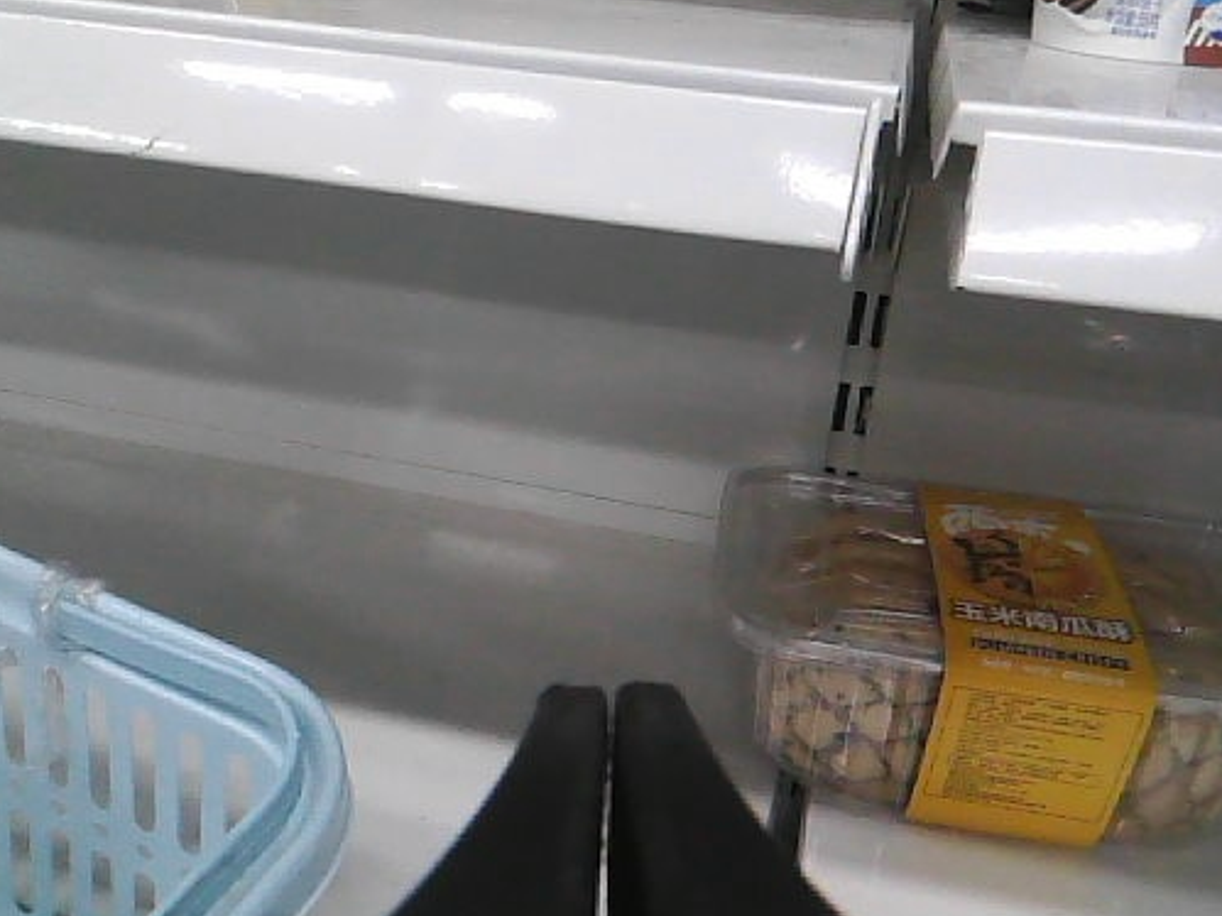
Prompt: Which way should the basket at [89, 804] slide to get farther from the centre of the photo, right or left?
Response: left

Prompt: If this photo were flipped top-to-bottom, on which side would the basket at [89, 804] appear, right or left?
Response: left

